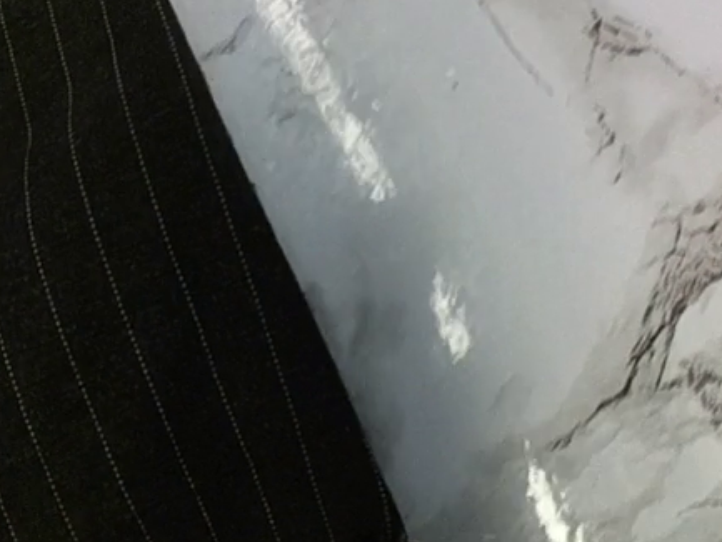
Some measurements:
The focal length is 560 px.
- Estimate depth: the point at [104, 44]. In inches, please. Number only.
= 3.9
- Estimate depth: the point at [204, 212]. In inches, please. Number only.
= 4.2
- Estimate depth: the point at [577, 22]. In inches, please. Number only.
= 3.7
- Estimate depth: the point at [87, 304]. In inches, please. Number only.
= 4.1
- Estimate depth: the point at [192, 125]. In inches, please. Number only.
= 4.1
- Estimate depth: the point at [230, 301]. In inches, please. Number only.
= 4.2
